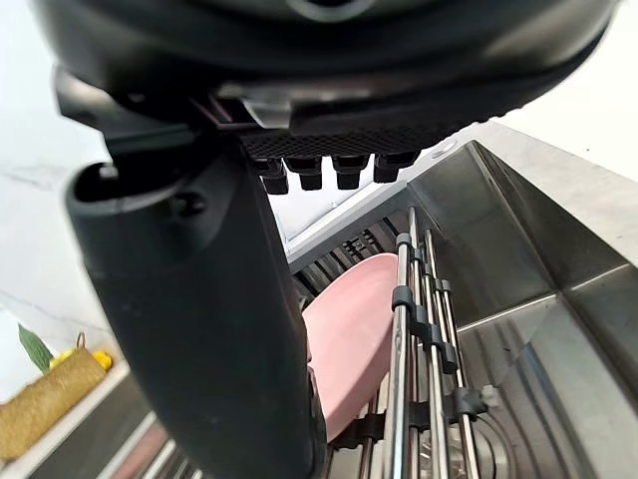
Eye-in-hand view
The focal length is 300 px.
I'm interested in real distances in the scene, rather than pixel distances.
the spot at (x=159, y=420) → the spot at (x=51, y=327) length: 1.15 meters
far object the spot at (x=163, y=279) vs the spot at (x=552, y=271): the spot at (x=552, y=271)
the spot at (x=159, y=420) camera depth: 0.06 meters
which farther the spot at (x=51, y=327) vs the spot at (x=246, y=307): the spot at (x=51, y=327)
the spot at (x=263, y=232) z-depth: 0.06 meters
